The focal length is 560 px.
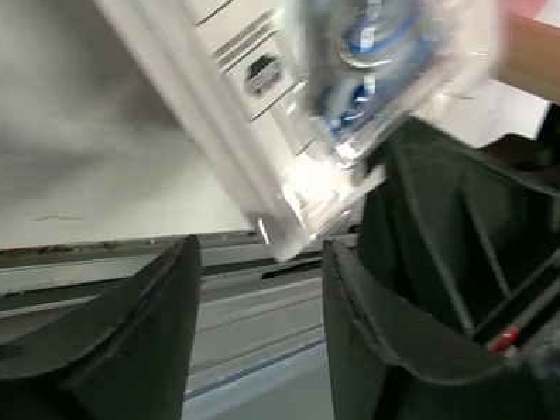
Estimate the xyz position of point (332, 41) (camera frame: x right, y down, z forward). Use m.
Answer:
(0.012, -0.039, 0.127)

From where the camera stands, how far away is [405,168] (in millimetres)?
164

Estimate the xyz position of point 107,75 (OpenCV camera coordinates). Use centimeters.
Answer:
(-5.0, -3.9, 15.8)

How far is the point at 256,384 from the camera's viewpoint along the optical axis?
360 mm

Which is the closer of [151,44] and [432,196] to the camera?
[151,44]

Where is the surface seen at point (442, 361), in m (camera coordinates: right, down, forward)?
(0.020, 0.019, 0.071)

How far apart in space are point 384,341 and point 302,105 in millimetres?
68

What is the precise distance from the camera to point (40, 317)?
0.641 feet

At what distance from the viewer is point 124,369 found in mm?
88

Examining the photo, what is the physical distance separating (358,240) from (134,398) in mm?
135

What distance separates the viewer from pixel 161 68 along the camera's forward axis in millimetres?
113

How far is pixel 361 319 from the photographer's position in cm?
9.4

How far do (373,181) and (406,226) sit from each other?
0.020 metres

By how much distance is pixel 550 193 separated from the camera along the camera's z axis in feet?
0.653

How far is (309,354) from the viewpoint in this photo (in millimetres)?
402

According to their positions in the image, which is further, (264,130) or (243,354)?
(243,354)

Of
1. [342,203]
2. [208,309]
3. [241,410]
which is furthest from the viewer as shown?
[241,410]

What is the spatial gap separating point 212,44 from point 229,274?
0.556ft

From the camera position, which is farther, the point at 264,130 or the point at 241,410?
the point at 241,410

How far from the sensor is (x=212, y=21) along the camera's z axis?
110 millimetres

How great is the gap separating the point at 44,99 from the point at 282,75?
0.068m

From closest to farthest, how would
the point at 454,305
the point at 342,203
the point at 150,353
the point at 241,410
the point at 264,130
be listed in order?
the point at 150,353 < the point at 264,130 < the point at 342,203 < the point at 454,305 < the point at 241,410

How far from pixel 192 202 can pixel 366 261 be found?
0.072 metres
